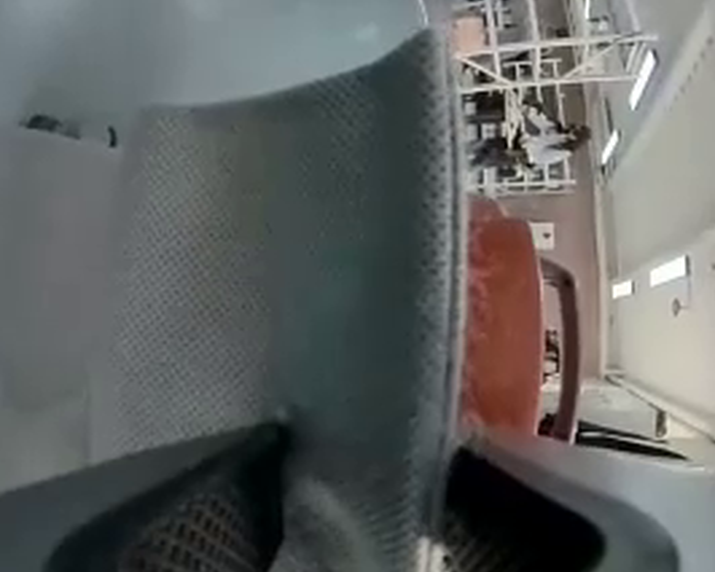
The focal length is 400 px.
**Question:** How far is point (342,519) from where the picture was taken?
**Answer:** 9.4 centimetres

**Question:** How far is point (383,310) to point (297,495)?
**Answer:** 5.3 centimetres

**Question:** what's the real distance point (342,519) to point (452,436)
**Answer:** 3.5 centimetres

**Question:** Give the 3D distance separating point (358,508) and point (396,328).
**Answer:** 4.4 centimetres

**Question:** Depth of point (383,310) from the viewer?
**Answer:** 9.3 centimetres

